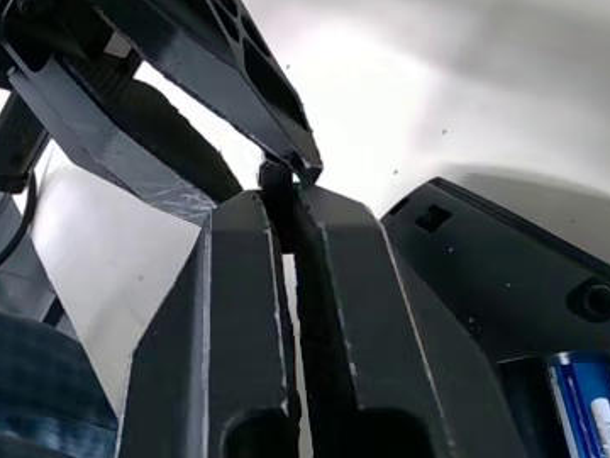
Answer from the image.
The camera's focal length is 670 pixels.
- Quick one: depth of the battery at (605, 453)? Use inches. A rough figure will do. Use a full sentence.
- From where the picture was taken, the battery at (605, 453) is about 5 in away.
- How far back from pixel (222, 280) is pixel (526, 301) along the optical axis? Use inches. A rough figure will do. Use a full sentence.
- Relative to pixel (222, 280), pixel (526, 301) is further back by 3 in.
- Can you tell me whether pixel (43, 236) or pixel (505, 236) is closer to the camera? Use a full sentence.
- Between pixel (505, 236) and pixel (43, 236), the nearer to the camera turns out to be pixel (505, 236).
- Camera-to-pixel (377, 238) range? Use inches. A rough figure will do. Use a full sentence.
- Looking through the camera, pixel (377, 238) is about 3 in away.
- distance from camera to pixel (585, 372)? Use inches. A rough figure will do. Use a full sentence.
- The picture puts pixel (585, 372) at a depth of 5 in.
